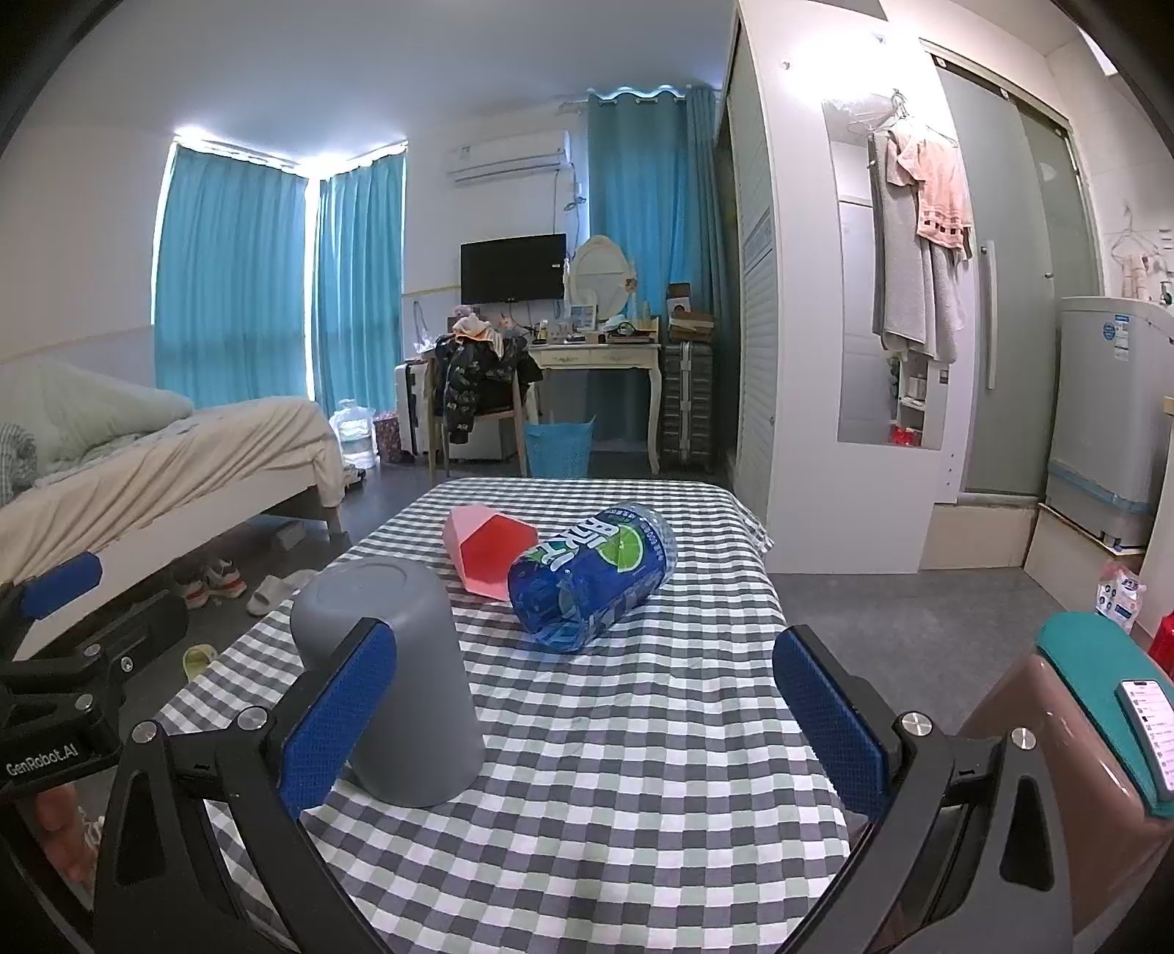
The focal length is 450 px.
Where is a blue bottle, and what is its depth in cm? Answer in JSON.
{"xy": [594, 574], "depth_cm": 27.0}
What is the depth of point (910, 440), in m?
1.178
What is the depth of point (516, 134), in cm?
243.5
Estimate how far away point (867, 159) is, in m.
0.927
